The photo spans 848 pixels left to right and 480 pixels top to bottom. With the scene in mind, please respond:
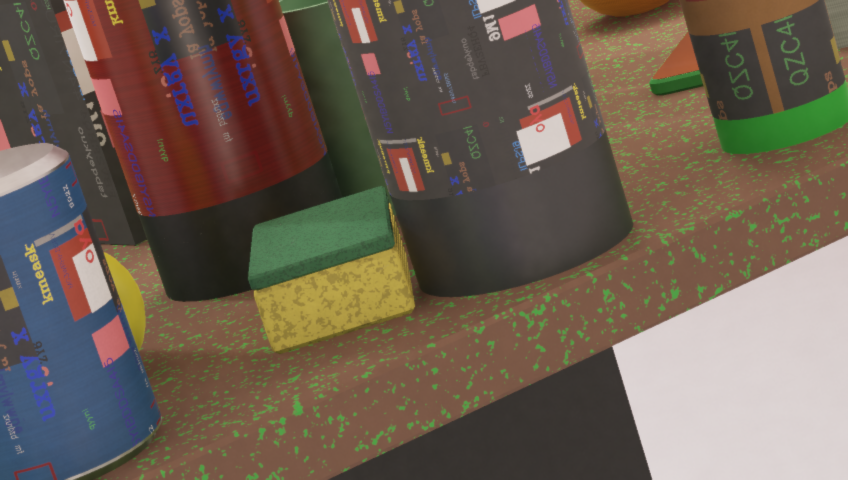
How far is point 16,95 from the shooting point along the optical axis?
119.6cm

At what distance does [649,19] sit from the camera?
132.2 centimetres

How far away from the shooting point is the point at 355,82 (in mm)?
896

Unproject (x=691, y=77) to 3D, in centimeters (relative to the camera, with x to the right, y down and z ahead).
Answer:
(12.7, -7.7, 111.4)

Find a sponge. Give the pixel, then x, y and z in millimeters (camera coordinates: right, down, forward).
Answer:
(329, 270), at (-36, 12, 885)

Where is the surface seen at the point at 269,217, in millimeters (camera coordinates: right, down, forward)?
(-66, -10, 998)

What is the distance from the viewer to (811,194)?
0.909 metres

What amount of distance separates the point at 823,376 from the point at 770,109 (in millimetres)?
1709

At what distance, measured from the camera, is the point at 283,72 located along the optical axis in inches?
39.47

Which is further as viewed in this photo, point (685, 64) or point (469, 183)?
point (685, 64)

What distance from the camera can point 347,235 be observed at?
2.954 feet

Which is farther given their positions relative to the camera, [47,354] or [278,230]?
[278,230]

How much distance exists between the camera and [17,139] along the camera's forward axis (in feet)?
3.984

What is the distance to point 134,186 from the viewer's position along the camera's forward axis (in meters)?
1.014

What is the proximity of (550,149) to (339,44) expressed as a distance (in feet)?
0.617

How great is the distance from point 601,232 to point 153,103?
0.695 feet

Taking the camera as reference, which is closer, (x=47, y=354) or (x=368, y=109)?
(x=47, y=354)

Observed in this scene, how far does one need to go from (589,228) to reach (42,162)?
212mm
